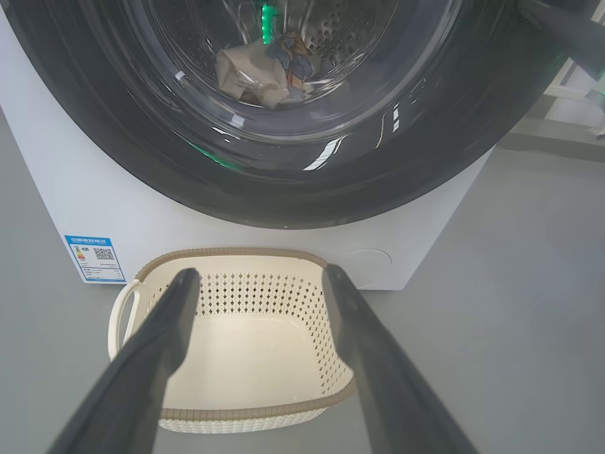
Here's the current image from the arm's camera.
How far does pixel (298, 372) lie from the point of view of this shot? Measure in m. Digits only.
0.446
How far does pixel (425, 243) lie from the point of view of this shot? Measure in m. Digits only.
0.490
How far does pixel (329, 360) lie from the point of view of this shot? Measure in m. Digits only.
0.420
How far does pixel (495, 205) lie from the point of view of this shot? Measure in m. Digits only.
0.902
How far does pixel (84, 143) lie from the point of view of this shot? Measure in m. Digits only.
0.307
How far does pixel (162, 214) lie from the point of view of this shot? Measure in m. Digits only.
0.387
